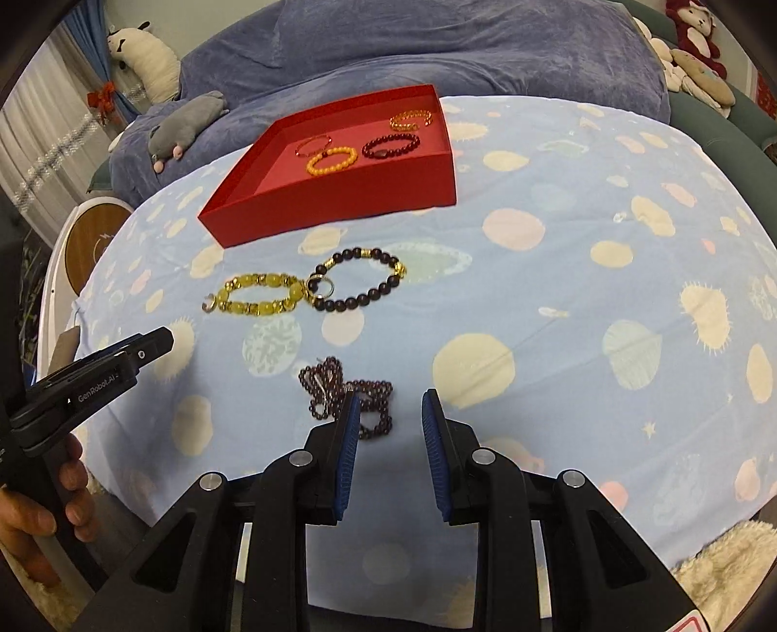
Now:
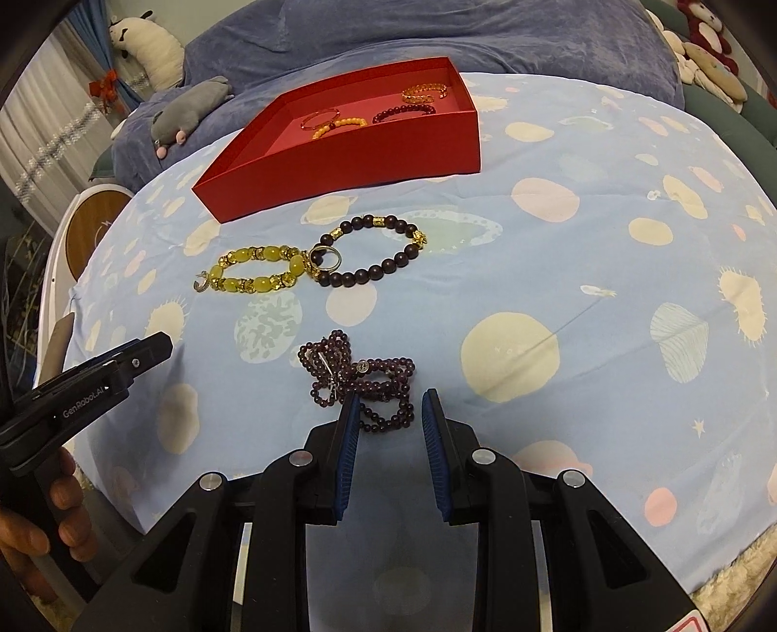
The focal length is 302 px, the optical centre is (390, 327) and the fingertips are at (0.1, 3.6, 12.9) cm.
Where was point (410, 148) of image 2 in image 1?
[393, 185]
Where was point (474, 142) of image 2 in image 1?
[450, 179]
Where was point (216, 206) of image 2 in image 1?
[220, 233]
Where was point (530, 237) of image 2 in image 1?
[497, 265]
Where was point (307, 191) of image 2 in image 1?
[303, 222]
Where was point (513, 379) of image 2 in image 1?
[474, 390]
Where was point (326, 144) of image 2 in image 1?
[319, 182]
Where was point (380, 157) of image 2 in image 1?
[366, 194]
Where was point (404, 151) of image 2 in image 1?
[388, 188]
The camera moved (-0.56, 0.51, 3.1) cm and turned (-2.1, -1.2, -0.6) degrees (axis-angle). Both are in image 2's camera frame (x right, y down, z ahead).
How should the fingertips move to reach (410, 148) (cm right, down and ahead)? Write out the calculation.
Same point in image 1: (393, 185)
Lens distortion: too large to triangulate
Estimated depth ≈ 17.7 cm
Right of the camera ≈ 1.3 cm
Down from the camera ≈ -12.0 cm
From the fingertips = (right, down, depth) − fingertips = (1.3, -12.0, 17.7) − (0.1, 3.6, 12.9) = (1.2, -15.6, 4.8) cm
Is that point where the fingertips would close? no
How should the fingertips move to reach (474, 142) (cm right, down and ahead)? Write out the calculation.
Same point in image 1: (450, 179)
Lens distortion: too large to triangulate
Estimated depth ≈ 16.7 cm
Right of the camera ≈ 5.6 cm
Down from the camera ≈ -12.3 cm
From the fingertips = (right, down, depth) − fingertips = (5.6, -12.3, 16.7) − (0.1, 3.6, 12.9) = (5.5, -15.9, 3.8) cm
Is that point where the fingertips would close? no
